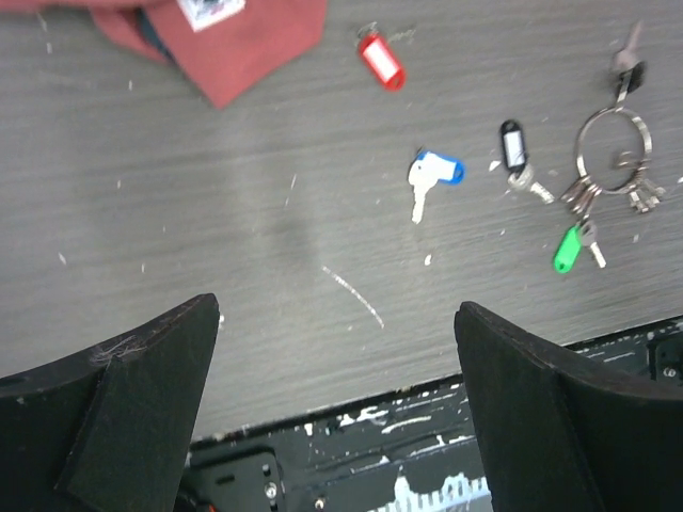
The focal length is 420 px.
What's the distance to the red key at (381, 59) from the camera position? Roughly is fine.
34 cm.
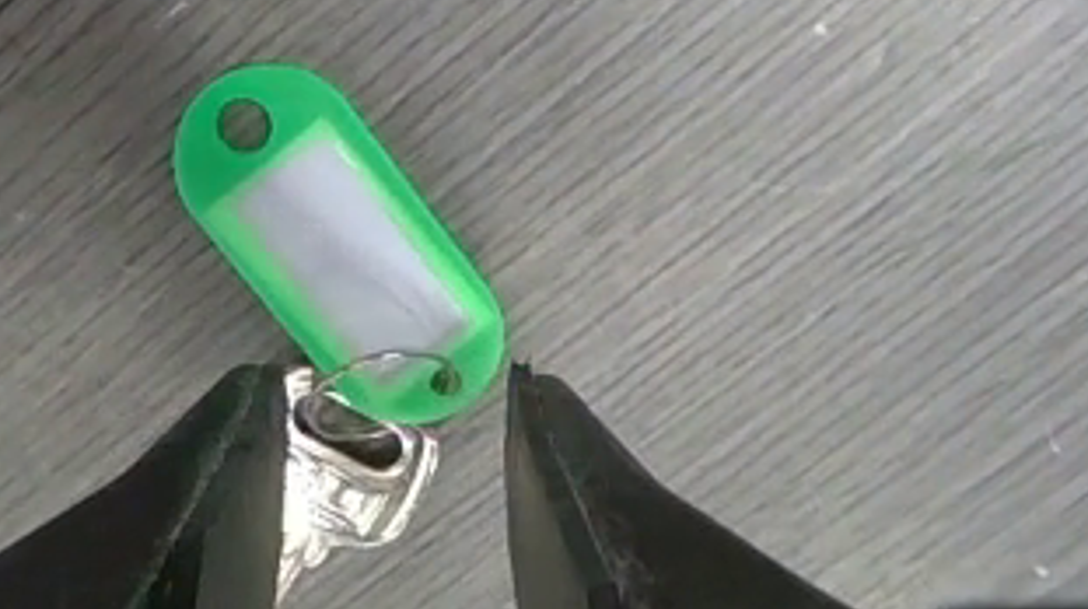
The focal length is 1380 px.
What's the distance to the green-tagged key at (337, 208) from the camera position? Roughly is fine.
15 cm.
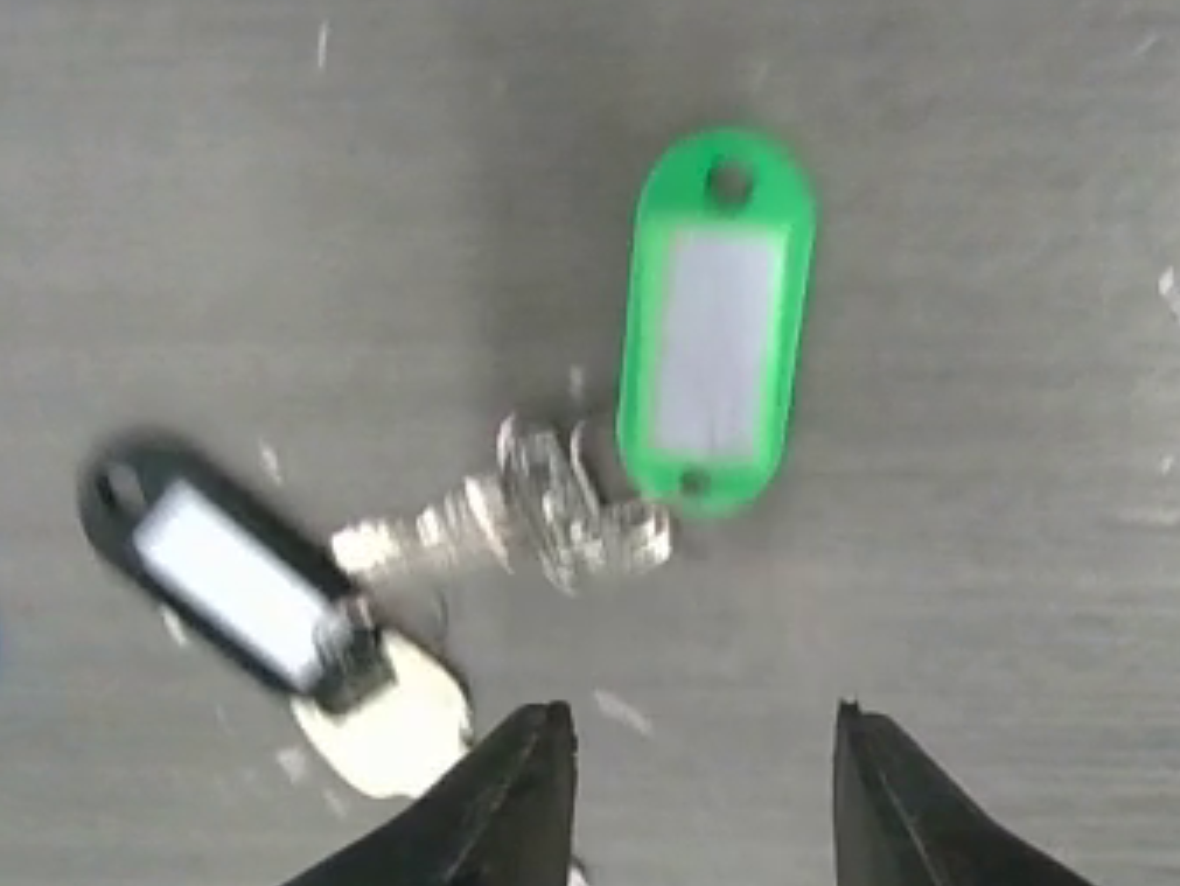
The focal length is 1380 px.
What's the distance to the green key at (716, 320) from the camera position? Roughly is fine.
17 cm.
